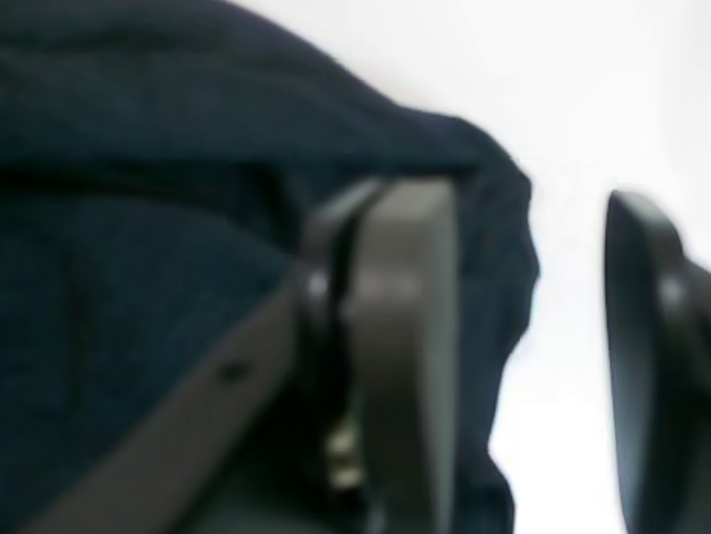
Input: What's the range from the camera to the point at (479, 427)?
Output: Looks like 202 millimeters.
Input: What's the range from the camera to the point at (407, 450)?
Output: Looks like 83 millimeters.
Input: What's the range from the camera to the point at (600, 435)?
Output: Looks like 220 millimeters.
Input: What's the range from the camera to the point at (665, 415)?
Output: Looks like 80 millimeters.
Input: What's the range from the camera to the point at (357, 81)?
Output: Looks like 185 millimeters.
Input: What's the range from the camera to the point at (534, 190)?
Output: Looks like 207 millimeters.
